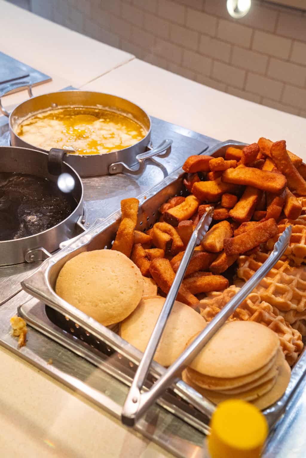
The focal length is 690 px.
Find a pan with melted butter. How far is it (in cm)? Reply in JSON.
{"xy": [81, 130], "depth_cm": 124.5}
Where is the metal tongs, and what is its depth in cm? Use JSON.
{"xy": [196, 346], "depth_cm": 72.7}
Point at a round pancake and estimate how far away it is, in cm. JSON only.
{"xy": [223, 397], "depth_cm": 71.0}
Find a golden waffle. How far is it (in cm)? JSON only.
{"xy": [256, 315], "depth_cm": 81.5}
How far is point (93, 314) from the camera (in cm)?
80.2
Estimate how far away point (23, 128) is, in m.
1.229
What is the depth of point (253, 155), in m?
1.032
